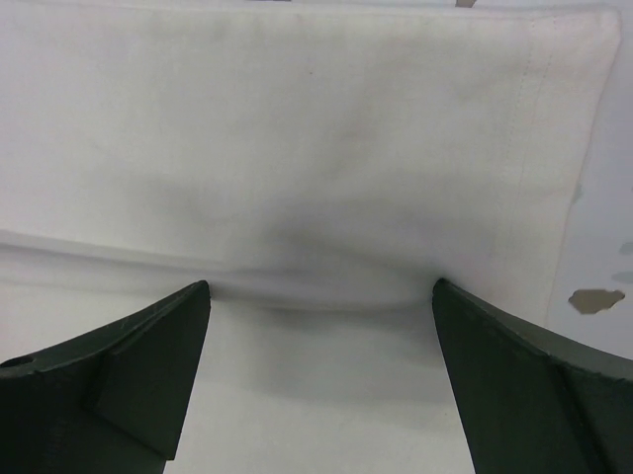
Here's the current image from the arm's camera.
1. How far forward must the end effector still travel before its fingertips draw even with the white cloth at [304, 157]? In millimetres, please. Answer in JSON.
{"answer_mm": 30}
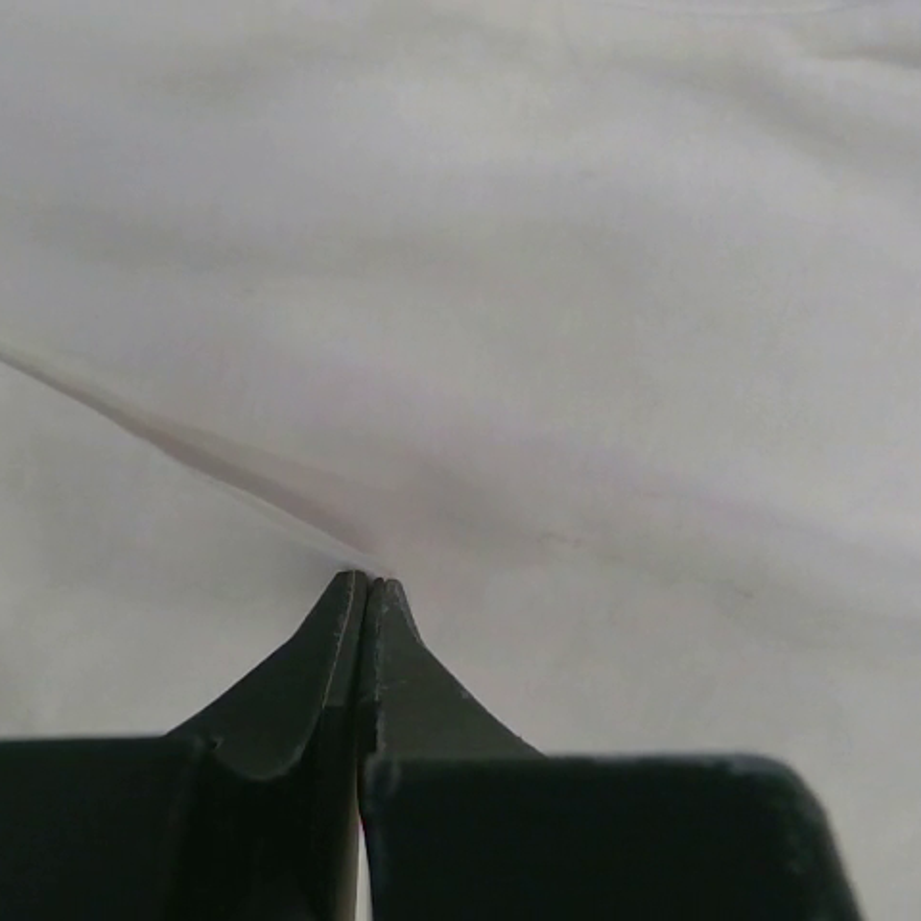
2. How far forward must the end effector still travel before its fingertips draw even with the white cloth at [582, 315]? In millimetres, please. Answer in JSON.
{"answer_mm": 48}
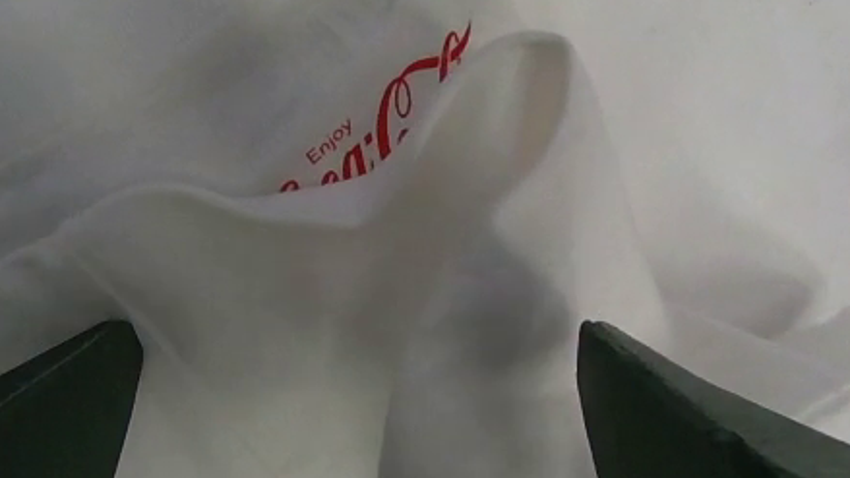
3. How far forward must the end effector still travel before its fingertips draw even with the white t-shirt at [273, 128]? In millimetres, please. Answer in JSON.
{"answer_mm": 34}
